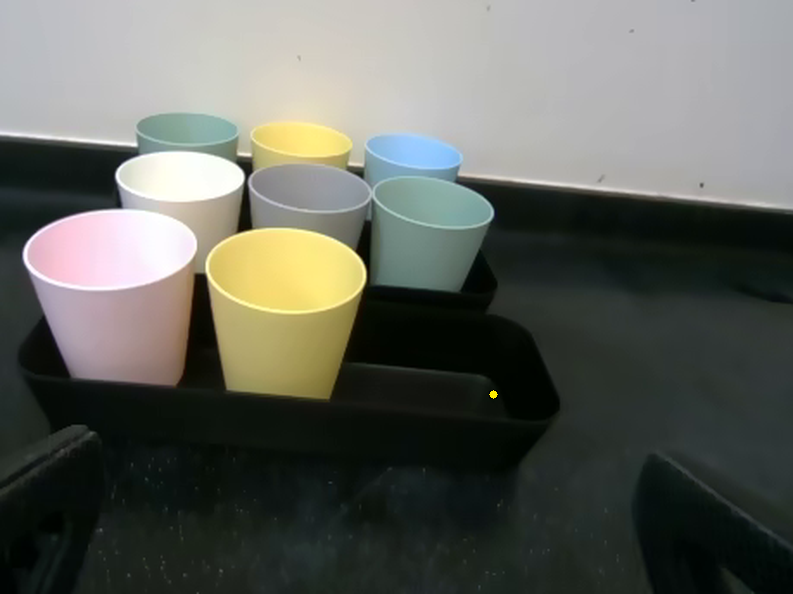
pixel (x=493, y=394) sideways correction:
Right by 0.077 meters.
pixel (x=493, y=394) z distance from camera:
0.329 meters.
